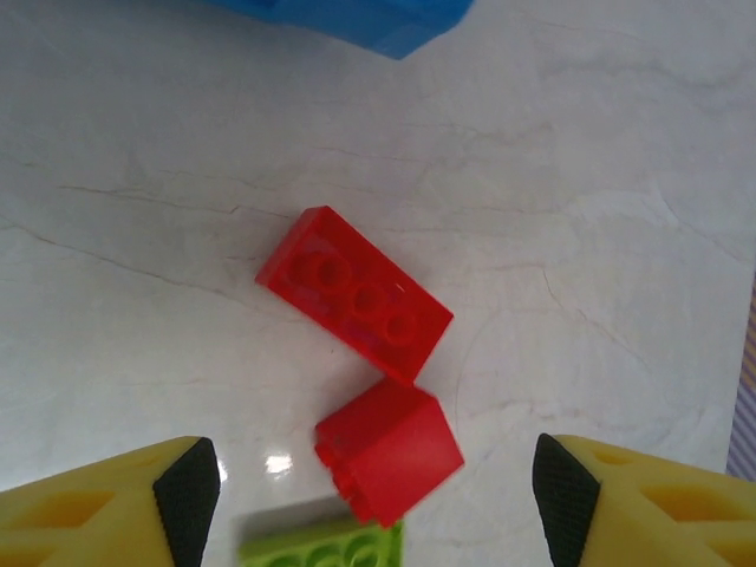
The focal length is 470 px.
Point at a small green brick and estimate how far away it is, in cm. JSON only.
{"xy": [345, 542], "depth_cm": 17.7}
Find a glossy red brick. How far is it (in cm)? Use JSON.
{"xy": [326, 271], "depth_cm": 15.0}
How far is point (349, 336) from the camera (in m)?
0.156
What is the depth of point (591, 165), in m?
0.228
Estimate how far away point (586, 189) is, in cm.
22.9
